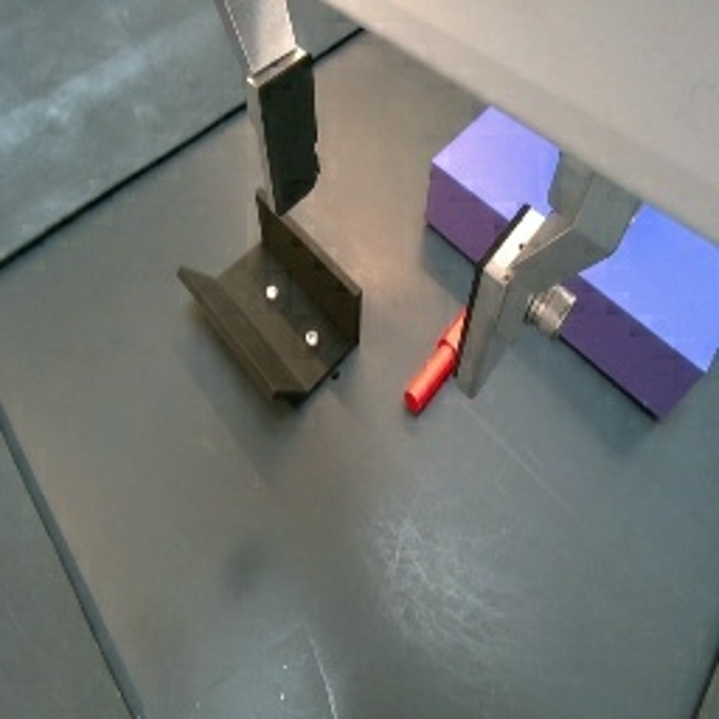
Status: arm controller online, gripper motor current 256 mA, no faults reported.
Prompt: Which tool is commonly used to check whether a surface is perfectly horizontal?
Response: A spirit level

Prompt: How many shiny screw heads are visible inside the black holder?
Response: Two

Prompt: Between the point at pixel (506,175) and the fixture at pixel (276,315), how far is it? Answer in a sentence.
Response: As the crow flies, the fixture at pixel (276,315) to the point at pixel (506,175) is 21.1 cm.

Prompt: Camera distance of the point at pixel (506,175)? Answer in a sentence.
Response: In this image, the depth of the point at pixel (506,175) is roughly 36.6 cm.

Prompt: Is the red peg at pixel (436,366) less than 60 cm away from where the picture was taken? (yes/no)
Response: yes

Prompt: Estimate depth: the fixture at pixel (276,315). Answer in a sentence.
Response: Along the camera's viewing axis, the fixture at pixel (276,315) is 36.0 cm out.

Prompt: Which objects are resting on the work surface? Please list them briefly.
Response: Black channel-shaped holder, red marker-like object, purple-blue block

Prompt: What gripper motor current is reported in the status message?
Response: 256 mA

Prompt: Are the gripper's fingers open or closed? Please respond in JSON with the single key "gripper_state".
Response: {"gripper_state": "open"}

